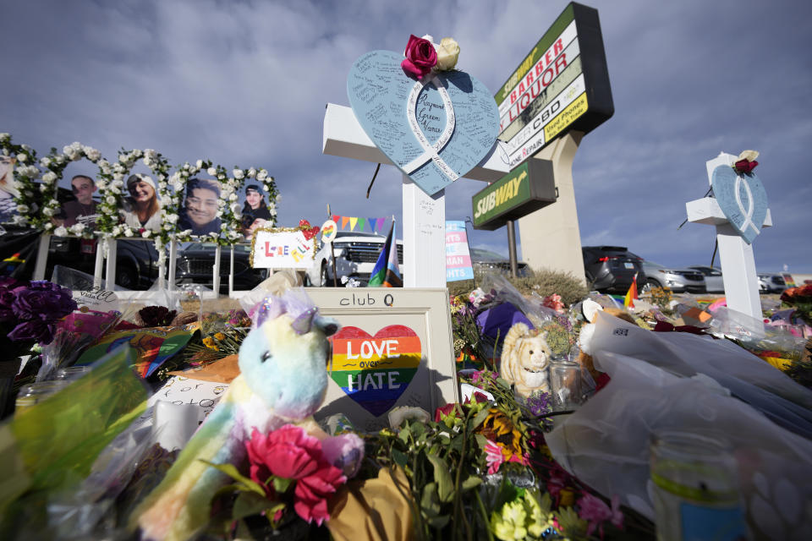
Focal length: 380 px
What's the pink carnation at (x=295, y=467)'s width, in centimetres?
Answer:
Approximately 8.1 cm
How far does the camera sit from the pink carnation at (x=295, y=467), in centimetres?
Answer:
Approximately 40.1 cm
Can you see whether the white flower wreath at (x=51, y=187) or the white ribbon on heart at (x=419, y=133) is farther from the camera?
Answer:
The white flower wreath
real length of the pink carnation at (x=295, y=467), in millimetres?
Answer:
Approximately 123 mm
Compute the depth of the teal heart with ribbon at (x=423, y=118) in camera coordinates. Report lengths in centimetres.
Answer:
Approximately 93.9 cm
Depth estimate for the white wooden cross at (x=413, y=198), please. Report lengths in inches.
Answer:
Approximately 37.5 in
